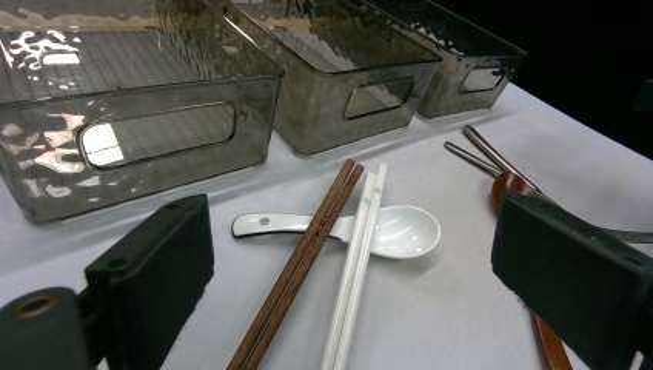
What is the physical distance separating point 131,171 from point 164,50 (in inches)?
8.56

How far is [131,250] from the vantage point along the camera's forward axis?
64mm

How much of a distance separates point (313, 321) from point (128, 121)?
0.145 metres

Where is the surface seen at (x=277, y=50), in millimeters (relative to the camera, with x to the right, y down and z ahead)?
(-36, -102, 251)

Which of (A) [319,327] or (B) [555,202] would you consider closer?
(A) [319,327]

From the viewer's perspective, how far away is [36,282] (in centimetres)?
16.1

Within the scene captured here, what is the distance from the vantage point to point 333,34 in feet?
1.466

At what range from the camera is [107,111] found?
0.527 ft

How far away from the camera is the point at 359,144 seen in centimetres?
31.6

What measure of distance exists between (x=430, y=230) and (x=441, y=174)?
0.335ft

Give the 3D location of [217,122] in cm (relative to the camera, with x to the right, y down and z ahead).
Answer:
(-6.7, -3.9, 20.8)

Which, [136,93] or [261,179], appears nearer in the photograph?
[136,93]

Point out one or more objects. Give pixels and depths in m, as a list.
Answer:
- white ceramic spoon (401, 230): 0.226 m
- brown chopsticks (304, 255): 0.198 m

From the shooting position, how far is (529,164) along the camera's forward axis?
36.9cm

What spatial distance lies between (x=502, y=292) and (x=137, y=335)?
23.4cm

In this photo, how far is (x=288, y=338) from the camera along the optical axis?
172mm

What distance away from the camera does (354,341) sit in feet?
0.588

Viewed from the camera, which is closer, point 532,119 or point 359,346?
point 359,346
